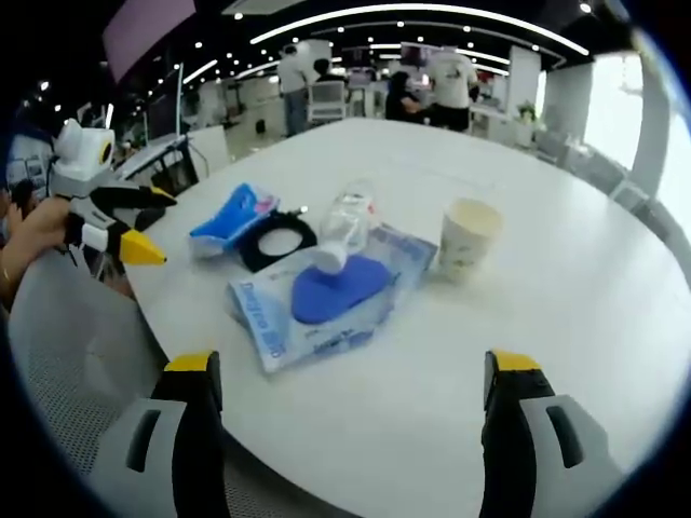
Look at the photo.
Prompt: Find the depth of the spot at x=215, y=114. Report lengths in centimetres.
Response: 356.6 cm

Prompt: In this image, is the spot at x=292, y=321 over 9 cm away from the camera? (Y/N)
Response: Y

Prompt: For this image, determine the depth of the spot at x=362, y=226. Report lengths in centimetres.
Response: 26.5 cm

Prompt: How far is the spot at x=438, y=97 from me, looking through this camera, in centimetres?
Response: 197.0 cm

